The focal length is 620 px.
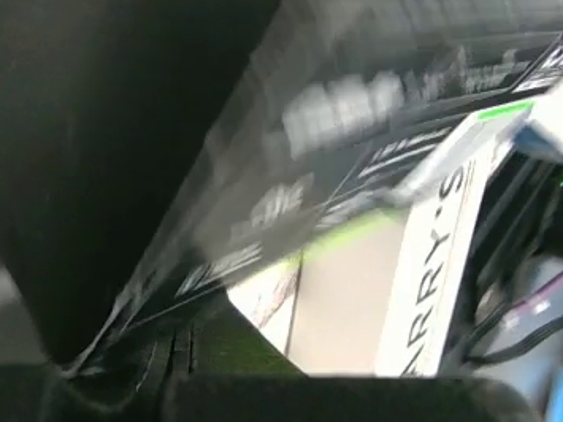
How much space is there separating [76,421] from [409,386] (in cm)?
2.3

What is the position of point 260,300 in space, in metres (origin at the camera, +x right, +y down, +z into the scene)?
(-0.007, 0.027, 0.191)

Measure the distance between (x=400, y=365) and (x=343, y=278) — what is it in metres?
0.04

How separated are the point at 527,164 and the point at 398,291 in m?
0.21

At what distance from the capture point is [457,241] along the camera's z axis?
21.2 centimetres

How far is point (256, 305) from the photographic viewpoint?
0.19m

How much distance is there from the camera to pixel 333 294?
197 millimetres

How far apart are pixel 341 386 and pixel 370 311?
0.16 metres

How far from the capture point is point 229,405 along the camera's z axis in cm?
3.4

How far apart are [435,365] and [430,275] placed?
0.164ft

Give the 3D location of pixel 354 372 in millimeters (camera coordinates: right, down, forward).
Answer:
(22, 50, 198)

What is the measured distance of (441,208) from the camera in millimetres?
191

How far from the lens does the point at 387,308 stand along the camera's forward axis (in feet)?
0.61

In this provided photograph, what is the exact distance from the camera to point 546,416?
2.369 feet

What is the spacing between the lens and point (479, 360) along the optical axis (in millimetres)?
402

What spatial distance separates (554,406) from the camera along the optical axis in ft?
2.35

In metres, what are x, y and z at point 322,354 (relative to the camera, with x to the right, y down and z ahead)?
(0.013, 0.046, 0.205)
